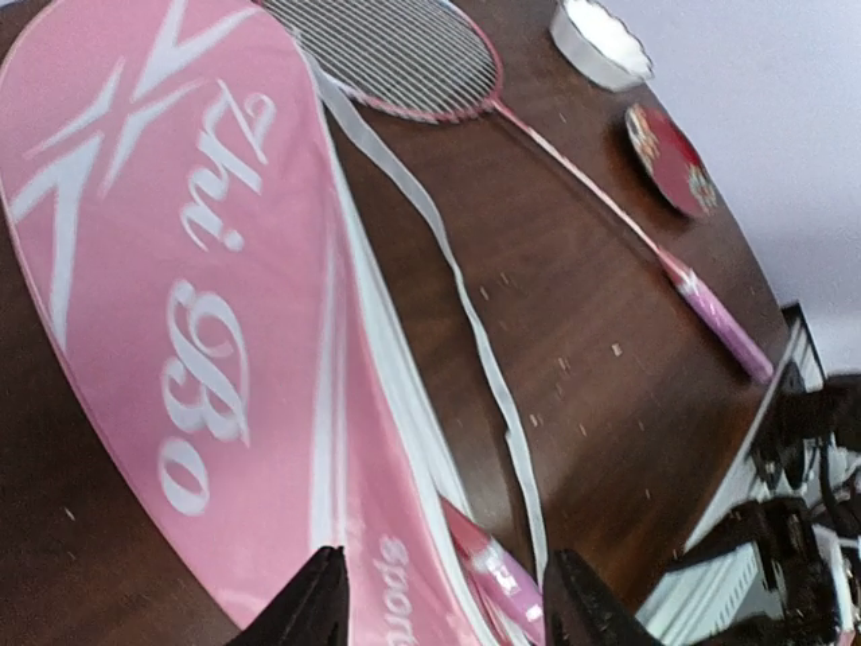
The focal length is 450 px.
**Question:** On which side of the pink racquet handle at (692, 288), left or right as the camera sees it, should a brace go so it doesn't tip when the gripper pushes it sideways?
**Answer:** right

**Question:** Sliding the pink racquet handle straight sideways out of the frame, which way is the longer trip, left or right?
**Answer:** left

